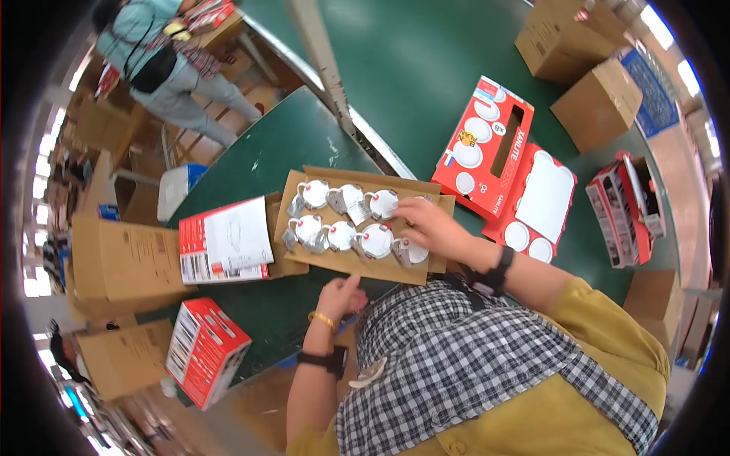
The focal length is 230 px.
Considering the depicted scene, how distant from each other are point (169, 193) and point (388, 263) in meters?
1.064

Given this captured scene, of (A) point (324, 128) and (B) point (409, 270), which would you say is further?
(A) point (324, 128)

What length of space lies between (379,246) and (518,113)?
517 mm

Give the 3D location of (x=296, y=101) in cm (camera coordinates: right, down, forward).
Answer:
(-21.9, -36.1, 56.6)

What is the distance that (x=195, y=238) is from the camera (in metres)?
0.490

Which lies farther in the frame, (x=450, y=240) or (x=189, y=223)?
(x=189, y=223)

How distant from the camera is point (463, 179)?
48.8cm

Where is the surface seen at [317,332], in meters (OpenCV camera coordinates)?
(-0.093, 0.174, 0.358)

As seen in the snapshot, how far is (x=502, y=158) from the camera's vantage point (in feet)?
1.584

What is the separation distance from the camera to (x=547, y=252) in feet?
1.524

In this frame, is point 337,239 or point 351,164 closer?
point 337,239

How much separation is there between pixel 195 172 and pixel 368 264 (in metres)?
0.974

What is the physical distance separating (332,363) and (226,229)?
385mm

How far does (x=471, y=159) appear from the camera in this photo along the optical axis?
1.608 ft

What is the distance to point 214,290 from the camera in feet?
1.805

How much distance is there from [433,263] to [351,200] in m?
0.218

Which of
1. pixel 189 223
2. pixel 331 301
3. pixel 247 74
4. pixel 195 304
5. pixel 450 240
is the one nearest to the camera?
pixel 450 240

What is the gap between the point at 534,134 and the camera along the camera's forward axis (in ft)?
2.006

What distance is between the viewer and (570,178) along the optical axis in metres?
0.469

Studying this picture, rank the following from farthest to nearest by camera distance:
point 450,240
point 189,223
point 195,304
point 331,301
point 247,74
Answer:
1. point 247,74
2. point 189,223
3. point 195,304
4. point 331,301
5. point 450,240

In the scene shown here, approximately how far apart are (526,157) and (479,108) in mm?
178

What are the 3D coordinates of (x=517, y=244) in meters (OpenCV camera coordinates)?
(0.347, 0.039, 0.482)

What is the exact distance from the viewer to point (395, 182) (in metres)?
0.514
